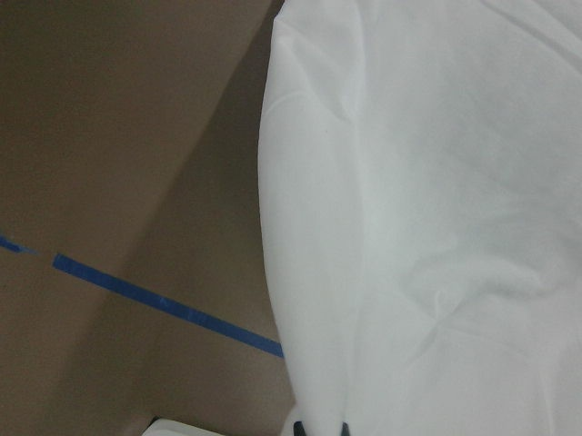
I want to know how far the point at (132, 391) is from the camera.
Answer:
Approximately 29.7cm
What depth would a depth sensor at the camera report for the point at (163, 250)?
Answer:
Approximately 29.2cm
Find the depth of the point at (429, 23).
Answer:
Approximately 29.0cm
